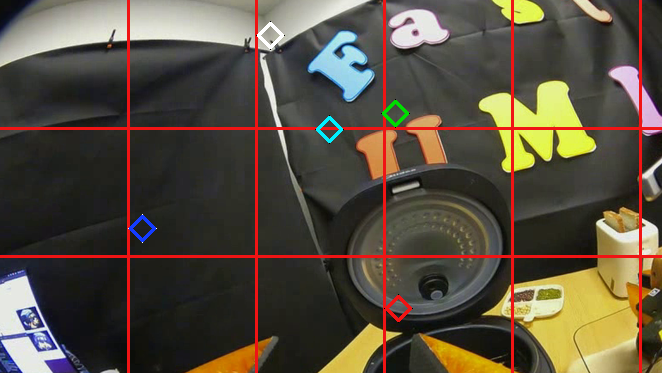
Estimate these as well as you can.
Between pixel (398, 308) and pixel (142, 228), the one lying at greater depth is pixel (142, 228).
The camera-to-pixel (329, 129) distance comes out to 1080 mm.
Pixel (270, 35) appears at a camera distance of 1748 mm.
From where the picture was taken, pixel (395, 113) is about 934 mm away.
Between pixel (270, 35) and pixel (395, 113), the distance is 1469 mm.
